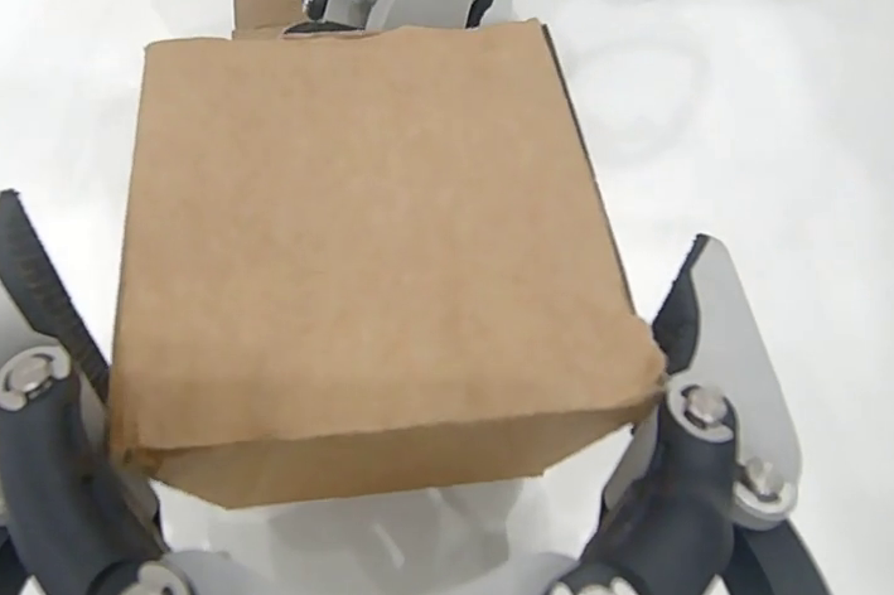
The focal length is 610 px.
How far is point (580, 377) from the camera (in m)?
0.084
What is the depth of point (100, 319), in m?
0.174
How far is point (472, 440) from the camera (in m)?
0.089
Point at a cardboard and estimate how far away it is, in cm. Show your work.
Location: (376, 284)
Endpoints: (124, 256), (602, 209)
Apparent span = √((602 − 124)² + (256 − 209)²) = 480 px
True span ≈ 7.7 cm
Depth = focal length × true span / apparent span = 610 × 7.7 / 480 = 9.8 cm
